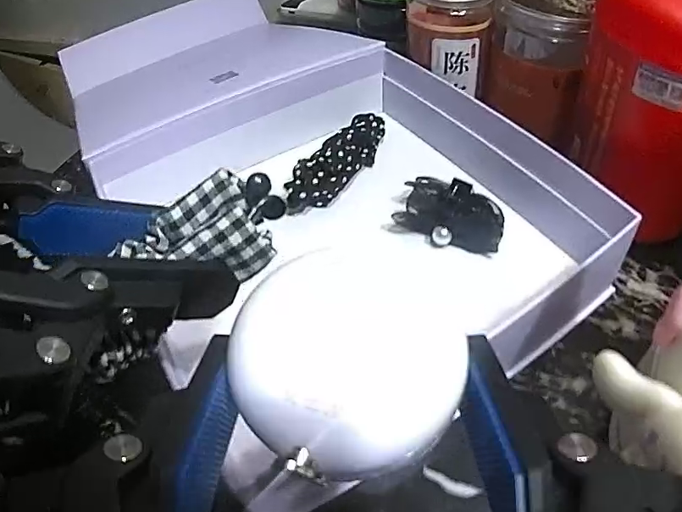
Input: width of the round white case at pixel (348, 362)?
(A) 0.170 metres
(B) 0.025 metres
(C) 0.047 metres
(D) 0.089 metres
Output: C
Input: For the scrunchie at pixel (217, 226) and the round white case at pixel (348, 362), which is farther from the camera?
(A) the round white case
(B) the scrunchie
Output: B
